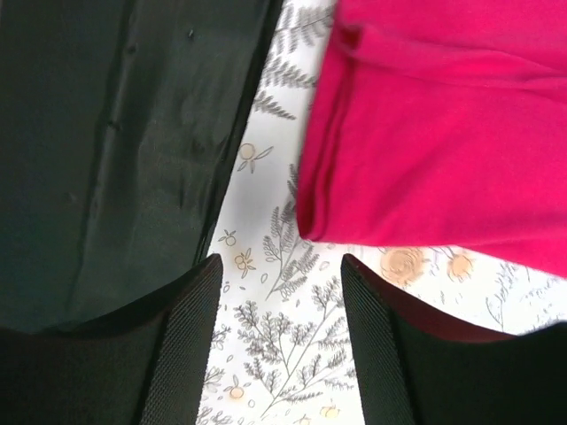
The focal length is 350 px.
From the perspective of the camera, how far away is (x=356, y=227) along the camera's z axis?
0.196 m

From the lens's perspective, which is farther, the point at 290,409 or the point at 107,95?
the point at 290,409

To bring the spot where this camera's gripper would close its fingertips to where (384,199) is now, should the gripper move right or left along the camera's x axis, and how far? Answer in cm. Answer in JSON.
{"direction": "right", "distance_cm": 5.8}

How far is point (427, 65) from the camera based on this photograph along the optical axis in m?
0.164

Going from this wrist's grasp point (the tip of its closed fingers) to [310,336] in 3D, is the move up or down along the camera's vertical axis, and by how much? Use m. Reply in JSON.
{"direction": "down", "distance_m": 0.058}

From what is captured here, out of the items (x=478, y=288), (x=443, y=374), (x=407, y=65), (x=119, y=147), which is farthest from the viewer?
(x=478, y=288)

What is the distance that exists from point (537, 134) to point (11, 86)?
279 mm

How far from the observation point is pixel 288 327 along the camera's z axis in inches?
8.69

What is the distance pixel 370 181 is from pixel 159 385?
0.149 m

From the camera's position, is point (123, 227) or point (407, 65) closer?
point (407, 65)

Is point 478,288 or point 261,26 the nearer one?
point 261,26

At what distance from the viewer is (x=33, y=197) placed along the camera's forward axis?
187 millimetres

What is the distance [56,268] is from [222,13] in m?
0.167

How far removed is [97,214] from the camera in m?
0.192

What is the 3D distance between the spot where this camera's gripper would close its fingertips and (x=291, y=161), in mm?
65

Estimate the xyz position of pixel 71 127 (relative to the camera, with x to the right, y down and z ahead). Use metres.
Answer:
(-0.110, -0.046, 0.178)

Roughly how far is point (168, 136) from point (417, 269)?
6.53 inches

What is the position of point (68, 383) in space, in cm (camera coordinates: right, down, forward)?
(-3.1, 2.4, 5.0)

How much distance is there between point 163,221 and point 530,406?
18.4cm

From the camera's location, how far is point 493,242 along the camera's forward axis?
20.3 cm

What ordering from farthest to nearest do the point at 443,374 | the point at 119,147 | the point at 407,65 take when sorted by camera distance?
1. the point at 119,147
2. the point at 407,65
3. the point at 443,374

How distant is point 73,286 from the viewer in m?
0.203

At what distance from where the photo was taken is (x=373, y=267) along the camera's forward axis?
0.214 m

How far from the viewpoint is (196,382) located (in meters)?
0.106

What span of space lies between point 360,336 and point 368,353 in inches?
0.47

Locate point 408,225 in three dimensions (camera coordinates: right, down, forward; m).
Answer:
(0.071, 0.005, 0.198)

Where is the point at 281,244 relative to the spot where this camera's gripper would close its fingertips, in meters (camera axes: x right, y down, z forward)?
(0.000, -0.002, 0.056)
